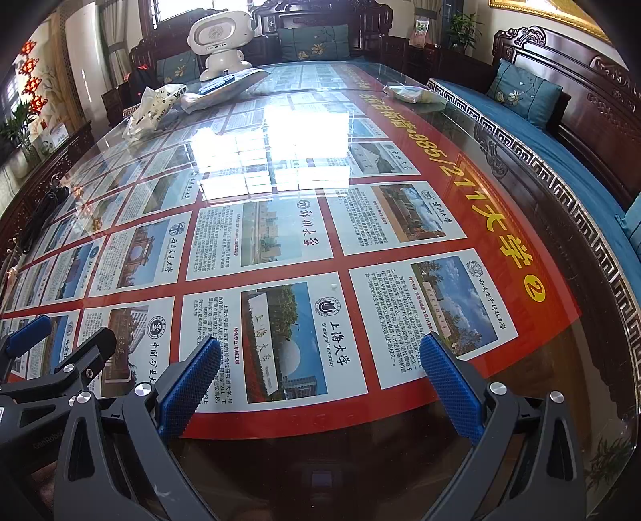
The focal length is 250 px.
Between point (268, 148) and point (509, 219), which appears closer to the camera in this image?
point (509, 219)

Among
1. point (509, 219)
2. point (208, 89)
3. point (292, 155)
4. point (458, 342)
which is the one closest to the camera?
point (458, 342)

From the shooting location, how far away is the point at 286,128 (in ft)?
0.907

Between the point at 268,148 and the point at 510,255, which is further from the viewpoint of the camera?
the point at 268,148

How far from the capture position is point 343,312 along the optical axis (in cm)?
13.2

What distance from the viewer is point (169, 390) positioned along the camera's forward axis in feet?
0.215

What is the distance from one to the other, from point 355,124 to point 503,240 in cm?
22.8

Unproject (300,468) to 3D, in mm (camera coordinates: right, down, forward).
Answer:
(-8, 92, 86)

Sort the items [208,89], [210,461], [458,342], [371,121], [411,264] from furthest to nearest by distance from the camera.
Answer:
[208,89], [371,121], [411,264], [458,342], [210,461]

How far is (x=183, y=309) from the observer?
0.134 meters

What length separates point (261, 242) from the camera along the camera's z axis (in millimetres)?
163

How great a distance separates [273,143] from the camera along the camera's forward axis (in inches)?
9.87

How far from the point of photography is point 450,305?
0.429 feet

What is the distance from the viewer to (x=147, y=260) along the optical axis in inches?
6.21

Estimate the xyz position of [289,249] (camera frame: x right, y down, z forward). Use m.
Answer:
(-0.019, -0.013, 0.158)

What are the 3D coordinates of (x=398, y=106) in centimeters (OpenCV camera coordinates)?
(13.9, -28.2, 34.4)

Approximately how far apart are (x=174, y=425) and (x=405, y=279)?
0.138 meters

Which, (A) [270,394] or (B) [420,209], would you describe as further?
(B) [420,209]

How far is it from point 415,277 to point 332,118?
262 millimetres

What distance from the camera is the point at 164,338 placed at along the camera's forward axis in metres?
0.123

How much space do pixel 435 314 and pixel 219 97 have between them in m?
0.506

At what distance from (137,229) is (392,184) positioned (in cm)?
23.2

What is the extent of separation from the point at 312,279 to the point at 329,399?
0.225 feet
